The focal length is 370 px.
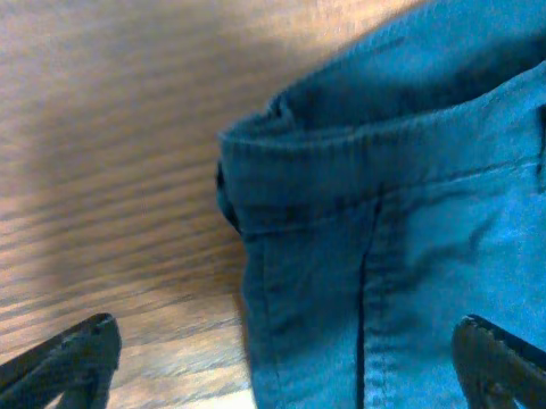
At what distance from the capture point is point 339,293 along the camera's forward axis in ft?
0.414

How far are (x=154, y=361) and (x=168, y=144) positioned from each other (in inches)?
2.87

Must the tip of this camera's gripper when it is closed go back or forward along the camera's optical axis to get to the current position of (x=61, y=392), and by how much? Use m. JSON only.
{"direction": "back", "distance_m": 0.021}

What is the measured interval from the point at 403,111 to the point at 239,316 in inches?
3.56

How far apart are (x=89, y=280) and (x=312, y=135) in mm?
89

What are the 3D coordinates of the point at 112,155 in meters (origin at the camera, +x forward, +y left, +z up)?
(0.125, 0.053, 0.016)

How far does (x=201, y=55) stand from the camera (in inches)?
4.97

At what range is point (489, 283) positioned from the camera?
12.8 cm

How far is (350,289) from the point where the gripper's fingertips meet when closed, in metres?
0.040

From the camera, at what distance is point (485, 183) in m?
0.128

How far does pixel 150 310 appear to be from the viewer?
0.409ft

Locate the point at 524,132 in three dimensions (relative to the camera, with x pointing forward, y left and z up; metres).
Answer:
(0.128, -0.090, 0.026)

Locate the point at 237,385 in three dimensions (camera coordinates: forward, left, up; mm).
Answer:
(125, 12, -61)

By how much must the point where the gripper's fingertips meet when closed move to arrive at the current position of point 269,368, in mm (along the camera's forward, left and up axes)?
(30, 5, -22)

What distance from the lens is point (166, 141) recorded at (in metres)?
0.126

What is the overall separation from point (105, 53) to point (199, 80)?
32 mm

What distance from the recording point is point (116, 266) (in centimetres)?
12.5

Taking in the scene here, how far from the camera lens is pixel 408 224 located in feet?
0.419

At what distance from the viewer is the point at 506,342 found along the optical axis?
74 millimetres

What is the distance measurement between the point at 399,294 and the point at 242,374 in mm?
60

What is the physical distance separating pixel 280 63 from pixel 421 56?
0.165ft

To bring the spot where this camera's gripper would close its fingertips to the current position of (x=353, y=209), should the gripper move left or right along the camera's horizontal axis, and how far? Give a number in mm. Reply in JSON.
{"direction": "right", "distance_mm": 24}
